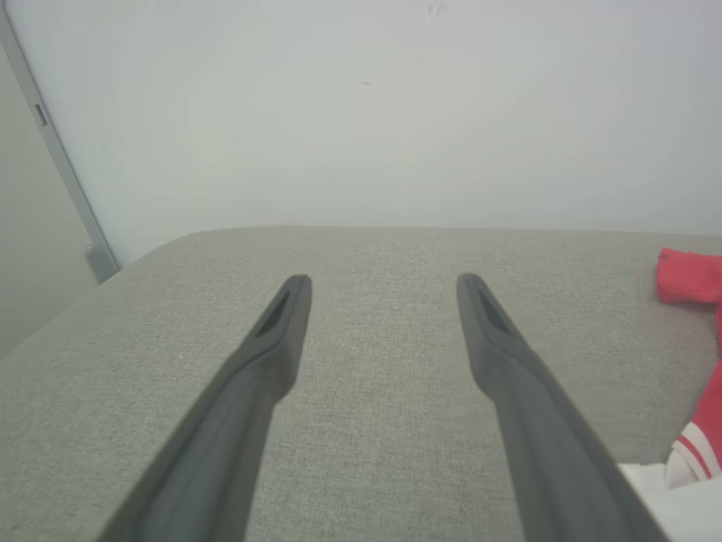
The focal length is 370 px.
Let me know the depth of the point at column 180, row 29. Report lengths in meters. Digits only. 0.587
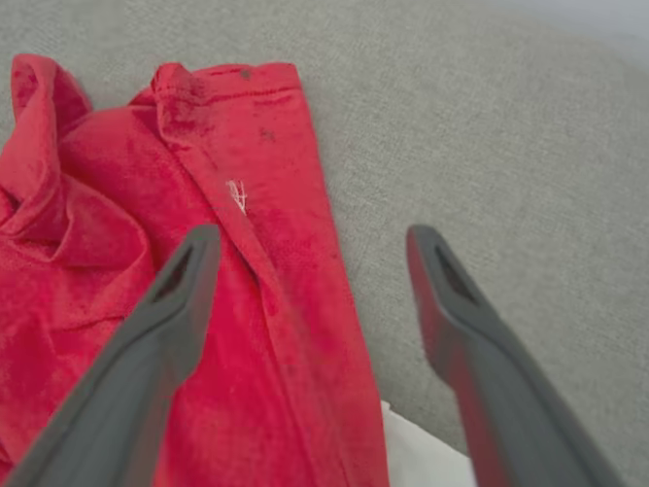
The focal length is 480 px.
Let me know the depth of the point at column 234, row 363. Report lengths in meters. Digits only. 0.206
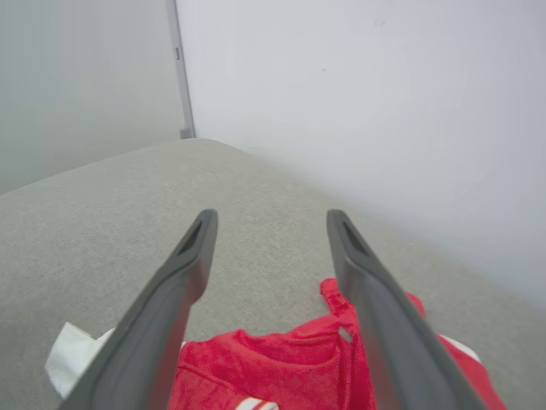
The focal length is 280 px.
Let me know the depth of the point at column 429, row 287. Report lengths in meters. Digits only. 0.314
